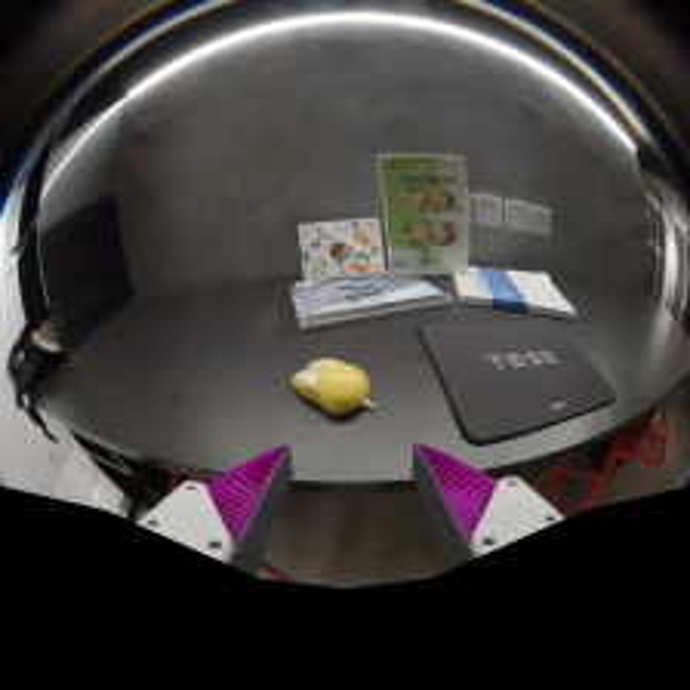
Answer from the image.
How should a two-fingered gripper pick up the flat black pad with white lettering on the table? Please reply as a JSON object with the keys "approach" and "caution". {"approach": "Slide the pad until one edge overhangs the table, then pinch that edge between the two fingers.", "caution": "Grip it firmly enough to prevent slipping, and lift slowly in case the pad bends."}
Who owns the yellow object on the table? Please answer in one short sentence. The photo does not show who owns the yellow object.
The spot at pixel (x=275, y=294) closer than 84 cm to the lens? Yes.
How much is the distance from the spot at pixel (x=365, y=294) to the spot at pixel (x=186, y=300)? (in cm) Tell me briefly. 50.5 cm
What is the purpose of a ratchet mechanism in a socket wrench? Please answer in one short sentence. It allows the wrench to turn a fastener in one direction while swinging back freely in the other.
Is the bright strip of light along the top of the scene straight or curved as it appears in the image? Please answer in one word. Curved
